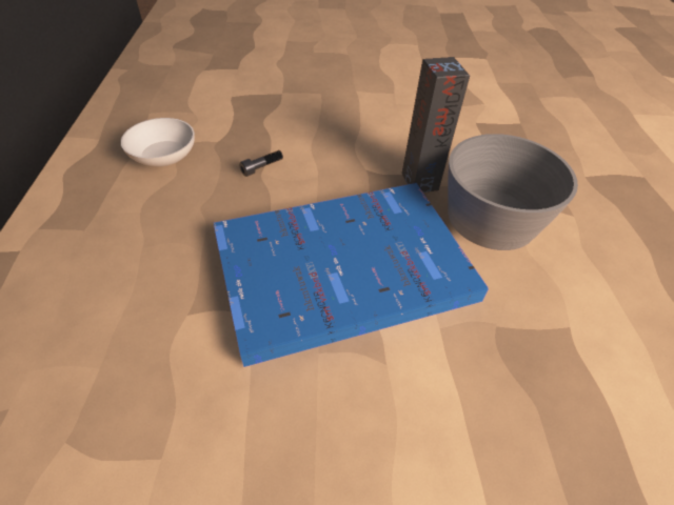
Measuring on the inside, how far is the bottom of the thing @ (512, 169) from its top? about 6.3 cm
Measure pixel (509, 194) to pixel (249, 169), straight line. about 29.6 cm
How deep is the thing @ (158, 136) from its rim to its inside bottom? about 2.2 cm
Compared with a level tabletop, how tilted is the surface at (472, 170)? about 77°
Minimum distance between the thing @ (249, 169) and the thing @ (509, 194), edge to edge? about 19.4 cm
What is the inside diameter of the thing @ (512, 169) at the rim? about 11.5 cm
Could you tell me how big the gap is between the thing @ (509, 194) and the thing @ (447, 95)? about 0.6 cm
